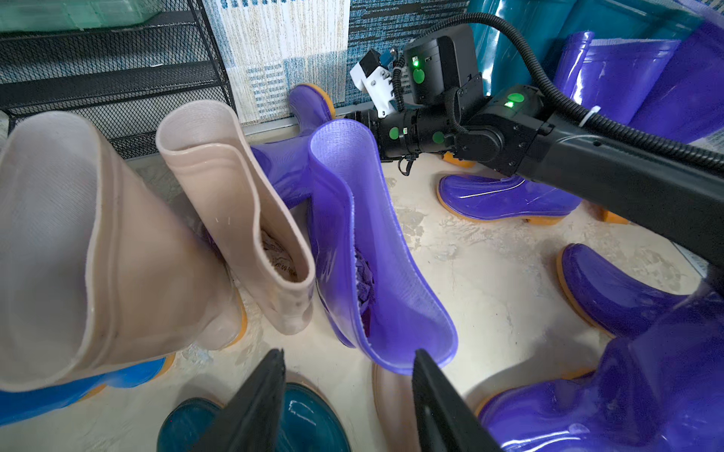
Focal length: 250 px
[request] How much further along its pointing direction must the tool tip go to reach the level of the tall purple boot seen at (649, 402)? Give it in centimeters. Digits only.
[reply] 8.4
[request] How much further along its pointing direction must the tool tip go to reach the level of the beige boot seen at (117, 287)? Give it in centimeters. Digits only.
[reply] 4.6
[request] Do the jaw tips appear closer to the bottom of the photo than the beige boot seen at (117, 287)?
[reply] yes
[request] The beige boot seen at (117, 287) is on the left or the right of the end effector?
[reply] left
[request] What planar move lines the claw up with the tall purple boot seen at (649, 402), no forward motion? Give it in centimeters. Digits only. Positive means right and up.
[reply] +29.5, -17.5
